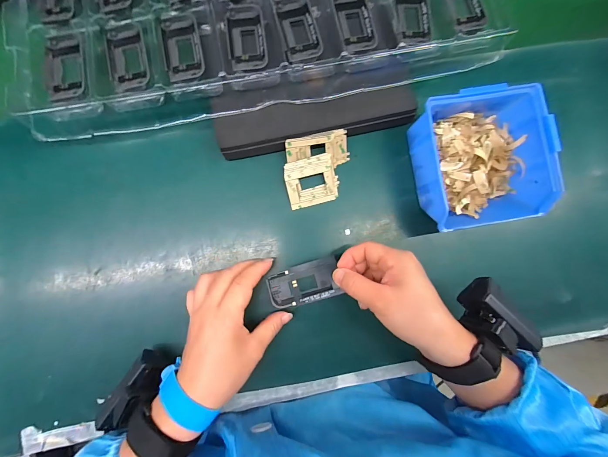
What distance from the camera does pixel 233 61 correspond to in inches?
11.26

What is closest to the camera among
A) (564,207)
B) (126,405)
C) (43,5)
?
(126,405)

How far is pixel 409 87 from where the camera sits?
31.1cm

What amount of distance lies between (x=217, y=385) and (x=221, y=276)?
0.094m

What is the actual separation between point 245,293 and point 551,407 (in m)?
0.270

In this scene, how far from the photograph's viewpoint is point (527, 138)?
0.303m

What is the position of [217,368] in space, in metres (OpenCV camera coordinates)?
(-0.073, 0.118, 0.240)

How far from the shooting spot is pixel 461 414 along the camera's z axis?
25.2cm

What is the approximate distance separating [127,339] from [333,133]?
1.039 feet

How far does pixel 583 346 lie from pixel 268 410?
64.32 inches

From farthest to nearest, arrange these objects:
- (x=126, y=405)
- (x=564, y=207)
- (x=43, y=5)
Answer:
(x=564, y=207) → (x=43, y=5) → (x=126, y=405)

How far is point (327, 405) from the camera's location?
0.295 meters

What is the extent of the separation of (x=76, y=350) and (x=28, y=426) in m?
0.083

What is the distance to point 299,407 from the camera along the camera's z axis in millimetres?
299

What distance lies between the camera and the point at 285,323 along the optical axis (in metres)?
0.304

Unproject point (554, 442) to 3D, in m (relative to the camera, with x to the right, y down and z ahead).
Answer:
(0.194, 0.166, 0.220)

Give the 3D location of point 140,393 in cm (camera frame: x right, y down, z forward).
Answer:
(-14.6, 14.8, 25.4)

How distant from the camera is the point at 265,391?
1.033 feet

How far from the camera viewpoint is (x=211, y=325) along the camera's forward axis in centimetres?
24.6

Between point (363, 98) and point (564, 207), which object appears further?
point (564, 207)

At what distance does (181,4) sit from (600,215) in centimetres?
59.3

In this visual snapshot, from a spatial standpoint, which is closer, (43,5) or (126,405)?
(126,405)

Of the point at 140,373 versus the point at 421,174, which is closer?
the point at 140,373
